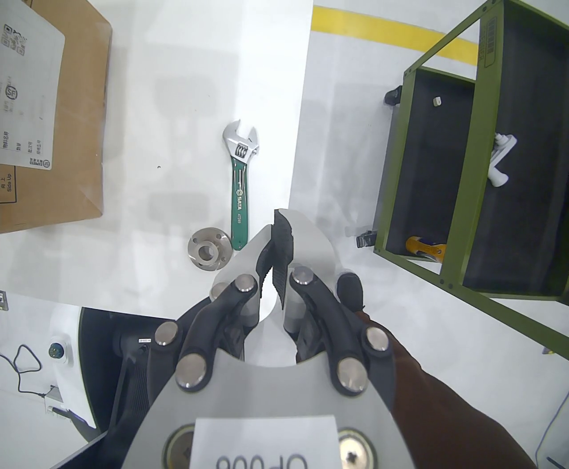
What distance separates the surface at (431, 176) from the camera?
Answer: The depth of the surface at (431, 176) is 76.2 centimeters.
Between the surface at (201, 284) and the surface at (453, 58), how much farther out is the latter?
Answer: Along the optical axis, the surface at (453, 58) lies beyond the surface at (201, 284) by 51.8 centimeters.
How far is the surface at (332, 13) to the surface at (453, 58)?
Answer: Going straight from the surface at (332, 13) to the surface at (453, 58) covers 54.1 centimeters.
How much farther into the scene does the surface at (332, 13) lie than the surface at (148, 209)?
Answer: The distance from the camera to the surface at (332, 13) exceeds that to the surface at (148, 209) by 48.5 centimeters.
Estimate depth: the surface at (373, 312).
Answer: The distance between the lens and the surface at (373, 312) is 95.9 centimeters.
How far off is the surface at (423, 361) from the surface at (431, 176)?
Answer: Going straight from the surface at (431, 176) to the surface at (423, 361) covers 90.1 centimeters.
